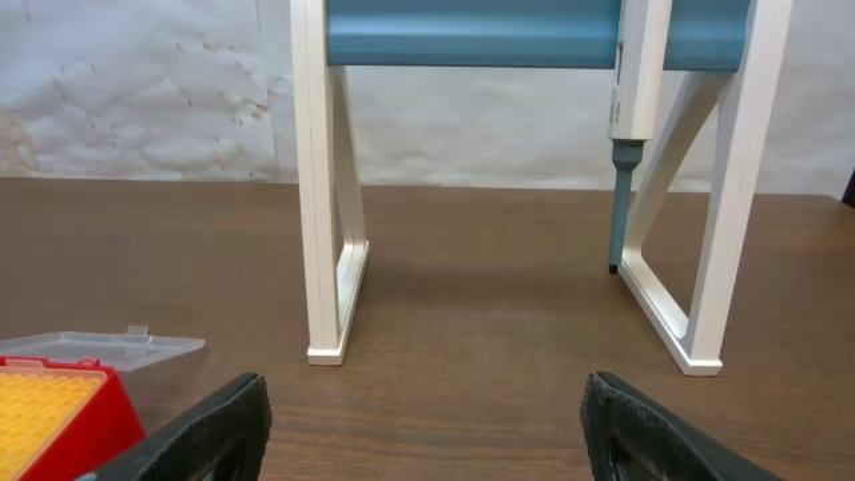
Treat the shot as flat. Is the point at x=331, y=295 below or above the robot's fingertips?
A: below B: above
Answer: B: above
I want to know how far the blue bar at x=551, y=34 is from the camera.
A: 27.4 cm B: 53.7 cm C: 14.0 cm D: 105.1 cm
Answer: A: 27.4 cm
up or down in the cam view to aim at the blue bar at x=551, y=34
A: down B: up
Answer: B: up
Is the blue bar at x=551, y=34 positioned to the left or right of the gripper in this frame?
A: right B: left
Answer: A: right
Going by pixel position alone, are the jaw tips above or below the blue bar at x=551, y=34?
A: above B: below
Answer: B: below
